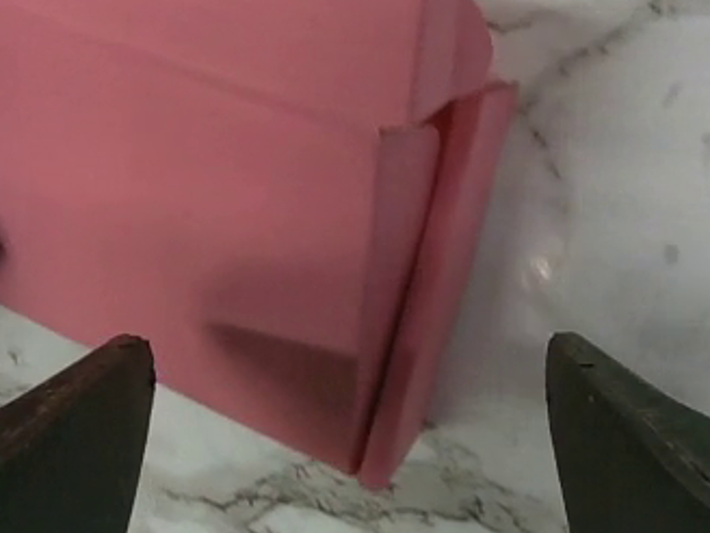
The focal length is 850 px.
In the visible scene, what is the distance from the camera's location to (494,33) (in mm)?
159

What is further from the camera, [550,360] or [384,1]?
[550,360]

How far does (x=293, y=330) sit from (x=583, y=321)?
0.06 m

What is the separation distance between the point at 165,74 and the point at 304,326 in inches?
1.89

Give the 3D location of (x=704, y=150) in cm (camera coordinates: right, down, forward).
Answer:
(6.2, -2.1, 14.8)

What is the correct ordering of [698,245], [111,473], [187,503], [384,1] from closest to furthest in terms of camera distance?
[384,1], [111,473], [698,245], [187,503]

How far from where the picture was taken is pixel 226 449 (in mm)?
214

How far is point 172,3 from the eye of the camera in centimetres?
12.2

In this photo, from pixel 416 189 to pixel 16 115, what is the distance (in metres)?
0.07

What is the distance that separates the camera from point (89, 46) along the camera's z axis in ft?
0.44

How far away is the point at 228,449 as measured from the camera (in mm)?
214

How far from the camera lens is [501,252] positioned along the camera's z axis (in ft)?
0.56

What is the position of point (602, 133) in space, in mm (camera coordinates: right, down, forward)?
(46, -25, 155)

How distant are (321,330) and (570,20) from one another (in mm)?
72

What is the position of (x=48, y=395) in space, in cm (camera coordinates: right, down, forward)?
(-4.1, 1.7, 11.5)

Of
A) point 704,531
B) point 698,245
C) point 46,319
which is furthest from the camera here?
point 46,319

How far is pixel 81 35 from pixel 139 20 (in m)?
0.01

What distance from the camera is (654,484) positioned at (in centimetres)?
8.9

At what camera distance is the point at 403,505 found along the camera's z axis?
0.642ft

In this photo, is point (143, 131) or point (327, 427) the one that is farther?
point (327, 427)

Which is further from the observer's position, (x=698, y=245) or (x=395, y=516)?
(x=395, y=516)

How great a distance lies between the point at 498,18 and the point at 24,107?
88mm

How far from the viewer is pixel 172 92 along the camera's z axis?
13.3cm
